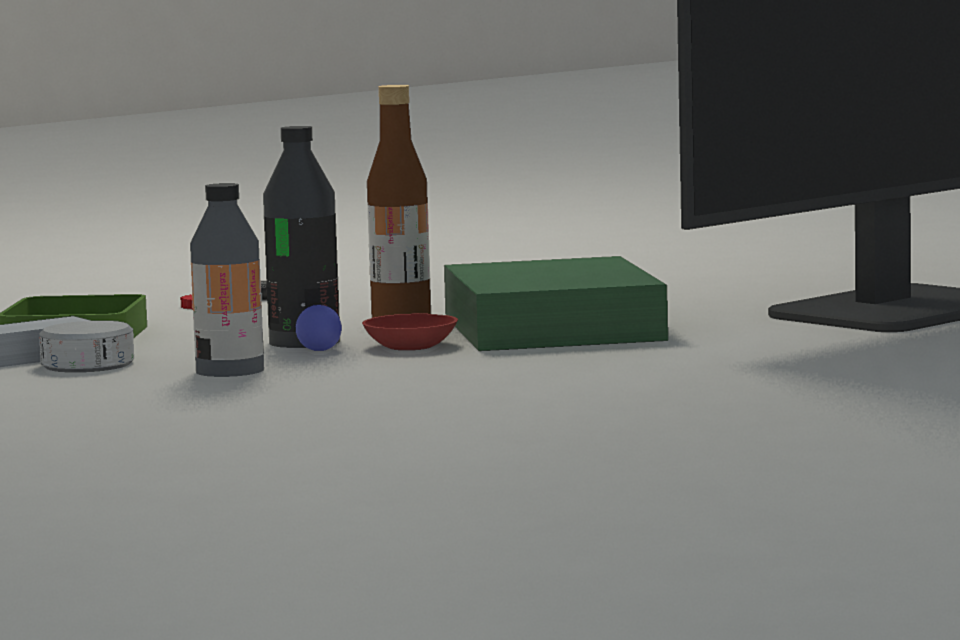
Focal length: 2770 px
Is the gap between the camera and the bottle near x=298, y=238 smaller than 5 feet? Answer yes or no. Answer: no
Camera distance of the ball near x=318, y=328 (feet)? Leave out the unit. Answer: 8.4
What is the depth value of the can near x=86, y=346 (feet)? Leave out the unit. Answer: 8.2
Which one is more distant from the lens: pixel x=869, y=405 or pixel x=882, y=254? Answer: pixel x=882, y=254
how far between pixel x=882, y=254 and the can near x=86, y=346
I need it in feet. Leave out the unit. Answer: 2.5
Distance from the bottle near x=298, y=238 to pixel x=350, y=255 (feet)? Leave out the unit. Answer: 2.2
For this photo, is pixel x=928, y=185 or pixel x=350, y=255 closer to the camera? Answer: pixel x=928, y=185
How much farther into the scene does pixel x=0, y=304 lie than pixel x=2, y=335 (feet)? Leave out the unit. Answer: 1.3
